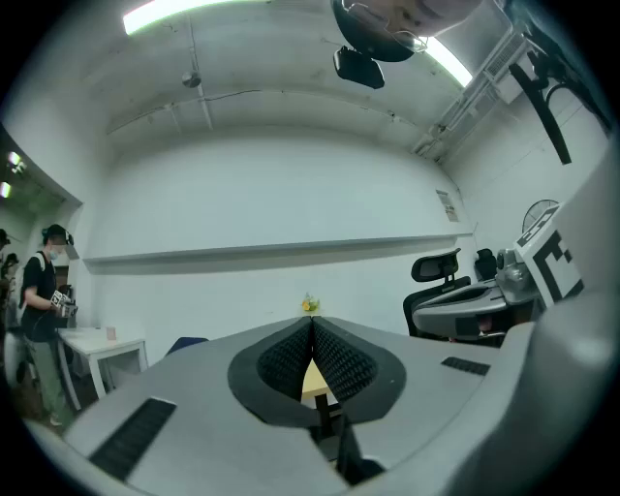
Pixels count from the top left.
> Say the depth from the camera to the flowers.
1.17 m
